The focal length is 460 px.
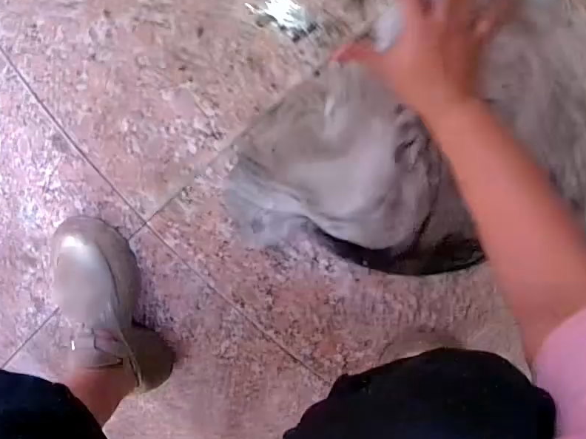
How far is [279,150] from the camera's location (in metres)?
0.421

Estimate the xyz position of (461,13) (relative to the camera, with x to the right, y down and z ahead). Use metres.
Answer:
(0.140, -0.170, 0.332)

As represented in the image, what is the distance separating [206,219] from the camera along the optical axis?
47.2 centimetres

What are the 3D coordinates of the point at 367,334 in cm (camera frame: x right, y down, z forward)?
(8.5, 13.9, 52.4)

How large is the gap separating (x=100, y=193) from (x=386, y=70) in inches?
13.01

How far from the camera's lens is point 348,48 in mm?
375

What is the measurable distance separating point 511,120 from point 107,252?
0.436 m

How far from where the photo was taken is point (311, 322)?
523 mm

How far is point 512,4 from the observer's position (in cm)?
33.7

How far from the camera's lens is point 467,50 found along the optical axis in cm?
34.4

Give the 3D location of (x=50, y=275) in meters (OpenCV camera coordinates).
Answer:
(-0.324, 0.085, 0.543)

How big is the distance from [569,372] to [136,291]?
1.502ft

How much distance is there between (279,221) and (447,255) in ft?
0.586

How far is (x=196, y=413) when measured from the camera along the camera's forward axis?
0.634m

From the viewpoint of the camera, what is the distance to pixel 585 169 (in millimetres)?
403

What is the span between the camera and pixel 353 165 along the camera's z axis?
412mm

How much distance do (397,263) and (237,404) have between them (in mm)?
325

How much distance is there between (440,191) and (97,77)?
0.360 m
